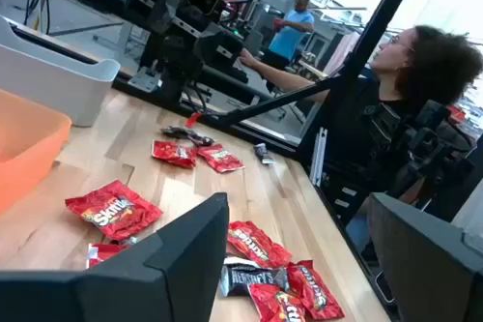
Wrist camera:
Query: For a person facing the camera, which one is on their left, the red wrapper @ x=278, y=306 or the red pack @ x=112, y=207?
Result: the red wrapper
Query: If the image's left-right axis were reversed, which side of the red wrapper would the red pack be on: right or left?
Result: right
